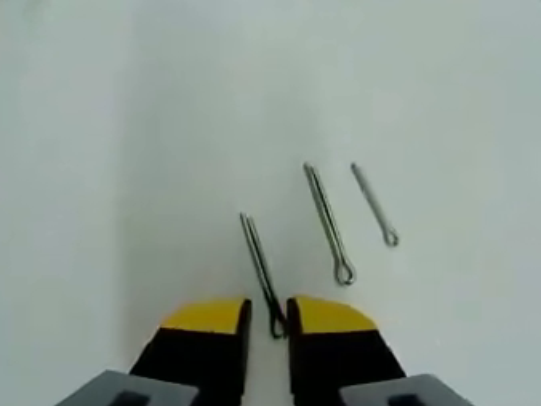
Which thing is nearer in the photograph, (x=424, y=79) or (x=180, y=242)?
(x=180, y=242)

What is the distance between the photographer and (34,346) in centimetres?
11.5

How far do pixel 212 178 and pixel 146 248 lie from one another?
0.039 meters

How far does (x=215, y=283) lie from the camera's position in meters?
0.129

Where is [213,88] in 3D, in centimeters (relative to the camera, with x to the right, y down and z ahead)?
(-2.5, -5.1, 14.4)

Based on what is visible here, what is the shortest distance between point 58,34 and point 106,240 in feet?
0.393

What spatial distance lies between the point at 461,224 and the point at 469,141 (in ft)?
0.144

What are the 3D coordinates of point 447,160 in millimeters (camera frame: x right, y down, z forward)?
(86, -18, 147)

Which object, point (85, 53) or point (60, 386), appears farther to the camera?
point (85, 53)

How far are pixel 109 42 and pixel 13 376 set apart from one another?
0.176m

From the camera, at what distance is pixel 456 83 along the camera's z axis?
0.157 meters

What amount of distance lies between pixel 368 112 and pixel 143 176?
0.104m

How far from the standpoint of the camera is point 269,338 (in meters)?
0.126

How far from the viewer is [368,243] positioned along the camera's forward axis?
13.7 centimetres

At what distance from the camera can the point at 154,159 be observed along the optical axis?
0.136 m

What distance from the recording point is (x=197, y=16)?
151 millimetres

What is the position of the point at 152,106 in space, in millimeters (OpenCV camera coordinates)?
(-52, -42, 140)

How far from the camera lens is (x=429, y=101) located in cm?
15.3

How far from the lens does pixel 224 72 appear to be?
0.146 m

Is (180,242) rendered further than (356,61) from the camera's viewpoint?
No
